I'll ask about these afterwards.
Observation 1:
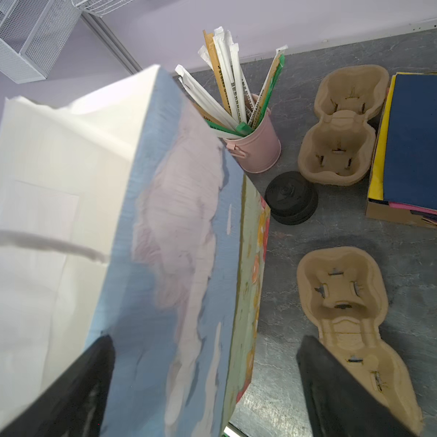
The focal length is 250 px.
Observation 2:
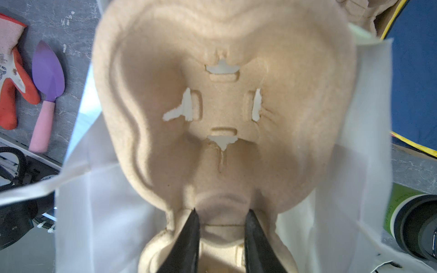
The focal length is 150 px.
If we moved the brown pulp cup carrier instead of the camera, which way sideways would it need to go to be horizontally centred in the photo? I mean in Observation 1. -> left
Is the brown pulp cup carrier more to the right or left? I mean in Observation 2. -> right
